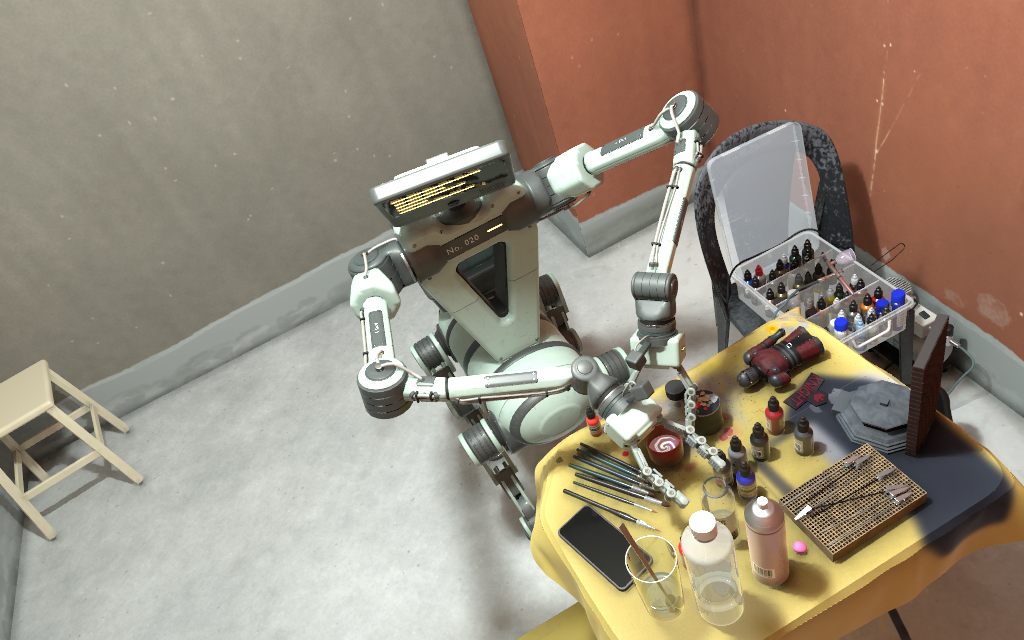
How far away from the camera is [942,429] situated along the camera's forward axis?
1236mm

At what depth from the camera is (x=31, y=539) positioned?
105.41 inches

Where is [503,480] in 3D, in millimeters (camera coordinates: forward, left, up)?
(1908, 22, -406)

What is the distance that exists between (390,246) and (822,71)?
131.9 cm

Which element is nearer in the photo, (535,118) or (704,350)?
(704,350)

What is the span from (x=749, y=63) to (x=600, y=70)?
0.475m

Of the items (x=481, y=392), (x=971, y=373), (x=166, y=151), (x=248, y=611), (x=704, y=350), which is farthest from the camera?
(x=166, y=151)

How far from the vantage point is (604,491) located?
132.9 centimetres

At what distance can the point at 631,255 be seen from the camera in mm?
2868

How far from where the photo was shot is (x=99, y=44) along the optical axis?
2.336 meters

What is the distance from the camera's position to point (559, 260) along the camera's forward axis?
2.972 meters

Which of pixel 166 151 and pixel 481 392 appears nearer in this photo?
pixel 481 392

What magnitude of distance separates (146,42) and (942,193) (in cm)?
234.4

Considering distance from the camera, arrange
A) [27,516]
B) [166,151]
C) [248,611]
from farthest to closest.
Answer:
[27,516]
[166,151]
[248,611]

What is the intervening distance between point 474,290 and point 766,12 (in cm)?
125.8

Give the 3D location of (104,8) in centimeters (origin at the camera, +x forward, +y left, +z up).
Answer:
(229.2, 123.9, 94.7)

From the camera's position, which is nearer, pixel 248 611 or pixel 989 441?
pixel 989 441

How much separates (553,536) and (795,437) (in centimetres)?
44.0

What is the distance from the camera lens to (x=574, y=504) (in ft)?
4.372

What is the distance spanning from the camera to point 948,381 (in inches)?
82.06

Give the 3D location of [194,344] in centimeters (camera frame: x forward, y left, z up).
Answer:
(300.7, 126.7, -9.8)

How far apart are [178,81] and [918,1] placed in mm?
2155

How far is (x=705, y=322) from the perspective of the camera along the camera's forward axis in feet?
8.224
